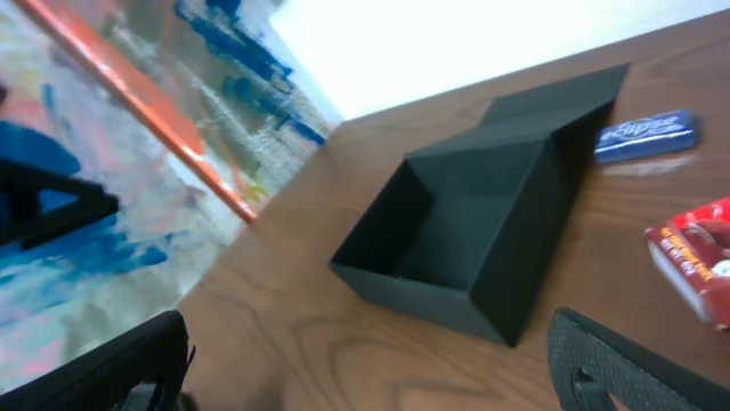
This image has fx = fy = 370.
Operator: Seen from the wrist camera, should the robot steer its gripper left or right to retreat from the blue Eclipse pack?
Robot: Left.
Operator: Where would the blue Eclipse pack land, bottom or top, once the image is given a quarter-turn clockwise?
Robot: Bottom.
